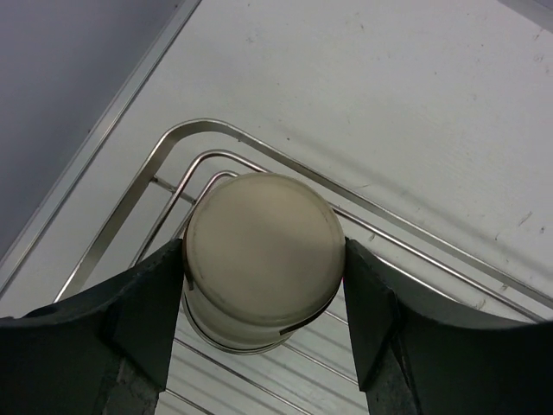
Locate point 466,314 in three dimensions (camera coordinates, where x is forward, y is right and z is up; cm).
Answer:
(7.3, 4.0, -2.3)

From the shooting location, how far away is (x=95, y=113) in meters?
0.256

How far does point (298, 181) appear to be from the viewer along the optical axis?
0.143 metres

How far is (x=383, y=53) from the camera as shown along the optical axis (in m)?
0.266

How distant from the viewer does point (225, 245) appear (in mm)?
129

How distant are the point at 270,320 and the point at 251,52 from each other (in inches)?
8.37

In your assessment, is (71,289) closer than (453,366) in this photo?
No

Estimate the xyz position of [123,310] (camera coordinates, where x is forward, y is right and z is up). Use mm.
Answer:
(83, -39, -25)

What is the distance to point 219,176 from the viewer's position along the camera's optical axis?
24.6 centimetres

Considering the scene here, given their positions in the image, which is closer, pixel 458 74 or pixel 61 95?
pixel 61 95

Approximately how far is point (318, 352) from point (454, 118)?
0.207 metres

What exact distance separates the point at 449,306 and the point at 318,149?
188 millimetres

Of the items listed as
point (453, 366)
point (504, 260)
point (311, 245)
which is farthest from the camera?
point (504, 260)

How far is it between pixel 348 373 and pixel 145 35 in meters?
0.300

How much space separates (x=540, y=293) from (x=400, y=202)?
126 mm

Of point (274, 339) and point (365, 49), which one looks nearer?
point (274, 339)

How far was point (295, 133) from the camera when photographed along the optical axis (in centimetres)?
25.4

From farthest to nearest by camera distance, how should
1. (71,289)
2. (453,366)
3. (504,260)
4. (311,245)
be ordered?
(504,260) → (71,289) → (311,245) → (453,366)

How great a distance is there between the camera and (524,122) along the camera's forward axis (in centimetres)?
26.7

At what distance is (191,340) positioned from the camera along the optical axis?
0.233 meters

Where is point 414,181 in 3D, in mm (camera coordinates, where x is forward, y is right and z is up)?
(256, 101, 21)

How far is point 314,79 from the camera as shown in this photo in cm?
26.0

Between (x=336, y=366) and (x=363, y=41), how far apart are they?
248 mm
